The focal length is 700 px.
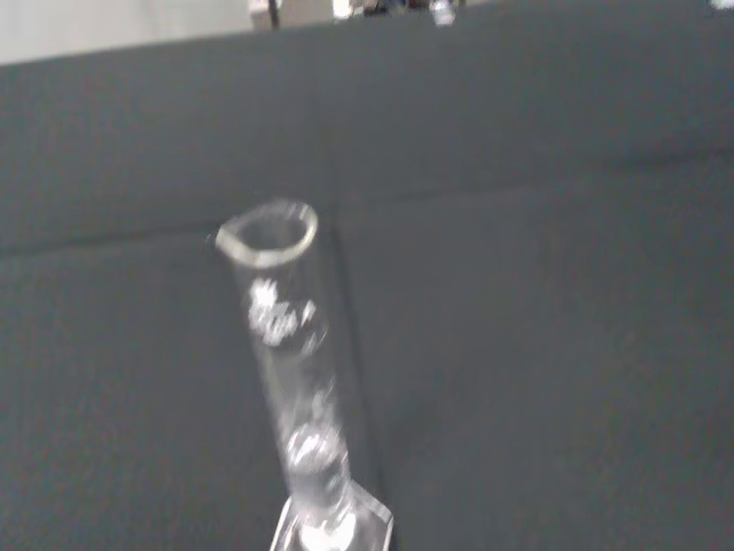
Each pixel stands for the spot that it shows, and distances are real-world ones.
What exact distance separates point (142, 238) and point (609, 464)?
14.55 inches

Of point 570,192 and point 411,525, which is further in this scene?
point 570,192

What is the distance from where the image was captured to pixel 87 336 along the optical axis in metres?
0.470

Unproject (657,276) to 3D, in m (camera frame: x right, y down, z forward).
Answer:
(0.196, 0.000, 0.481)

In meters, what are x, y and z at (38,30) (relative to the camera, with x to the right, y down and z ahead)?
(-0.824, -0.613, 1.757)

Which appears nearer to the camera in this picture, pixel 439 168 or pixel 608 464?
pixel 608 464

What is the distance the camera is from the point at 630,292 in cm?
47.1

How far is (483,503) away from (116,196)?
39.3cm

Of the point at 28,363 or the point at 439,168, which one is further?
the point at 439,168

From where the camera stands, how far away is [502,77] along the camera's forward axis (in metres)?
0.691

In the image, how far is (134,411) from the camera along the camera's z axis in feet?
1.387

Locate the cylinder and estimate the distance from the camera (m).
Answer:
[287,367], 0.245 m

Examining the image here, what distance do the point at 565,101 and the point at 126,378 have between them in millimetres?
455

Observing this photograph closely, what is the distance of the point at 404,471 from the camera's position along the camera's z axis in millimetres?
383

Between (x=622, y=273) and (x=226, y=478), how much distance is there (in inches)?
11.53

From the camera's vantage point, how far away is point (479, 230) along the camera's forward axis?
1.726ft

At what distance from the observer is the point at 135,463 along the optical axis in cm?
39.7

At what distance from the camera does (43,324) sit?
0.481 meters
